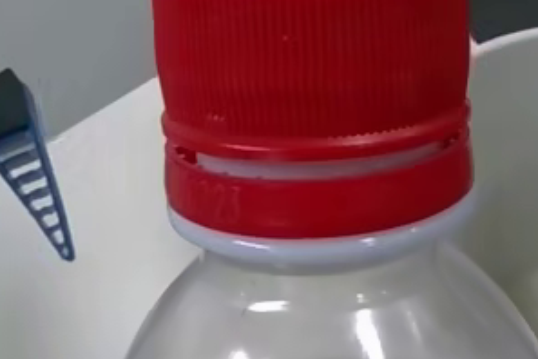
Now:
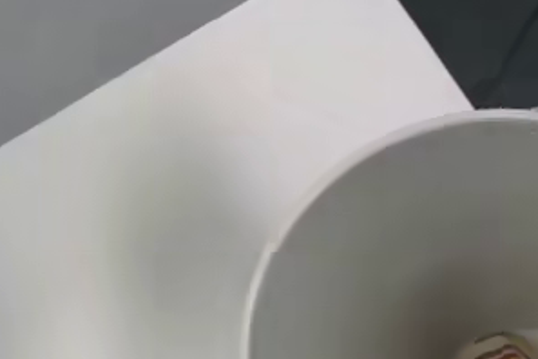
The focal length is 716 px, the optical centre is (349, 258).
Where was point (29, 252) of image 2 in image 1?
[87, 224]
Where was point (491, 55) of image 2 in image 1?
hidden
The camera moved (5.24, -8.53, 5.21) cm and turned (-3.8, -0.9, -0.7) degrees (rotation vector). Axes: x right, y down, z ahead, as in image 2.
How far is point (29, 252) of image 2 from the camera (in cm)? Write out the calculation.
Same point in image 1: (87, 224)
Lens distortion: small
With the camera's turn undone = (87, 224) rotated by (3.8, 0.9, 0.7) degrees = (99, 173)
Parallax in y = 173 - 252 = -79 px
Pixels from centre = 173 - 258 = -85 px
Depth = (focal length * move down - pixels from centre * move ahead) / parallax = (716 * (-8.53) - (-85) * 5.21) / (-79) = (-6107.48 - (-442.85)) / (-79) = -5664.63 / (-79) = 71.7 cm
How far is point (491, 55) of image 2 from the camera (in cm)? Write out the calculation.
Same point in image 1: hidden, so can't triangulate
Depth by eye ≈ 161.4 cm
